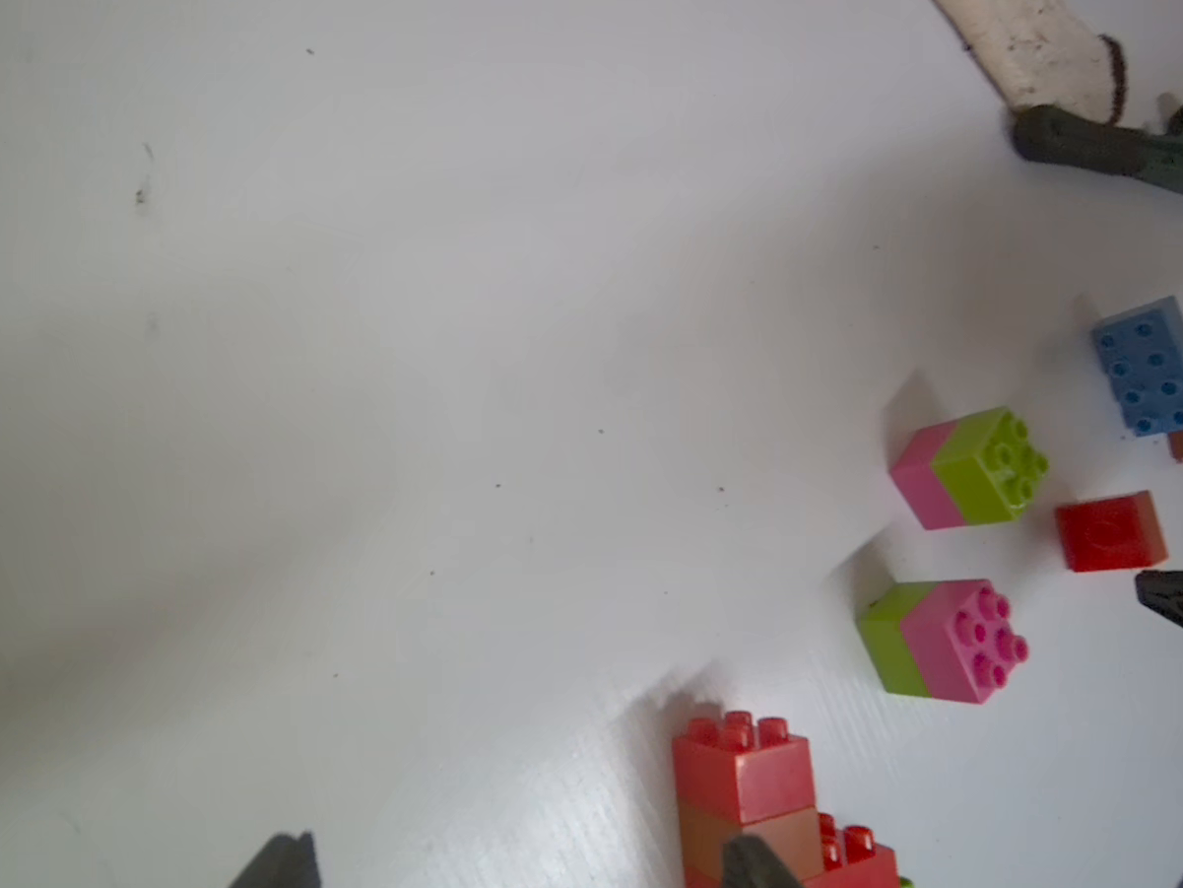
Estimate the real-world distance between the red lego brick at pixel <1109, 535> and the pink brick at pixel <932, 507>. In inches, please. Straight line: 4.5 in.
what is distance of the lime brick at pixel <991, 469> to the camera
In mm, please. Its depth is about 257 mm.
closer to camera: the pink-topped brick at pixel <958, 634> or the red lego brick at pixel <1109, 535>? The pink-topped brick, by the look of it.
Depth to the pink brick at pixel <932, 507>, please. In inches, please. About 11.1 in from the camera.
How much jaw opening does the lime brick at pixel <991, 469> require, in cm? About 3.7 cm across.
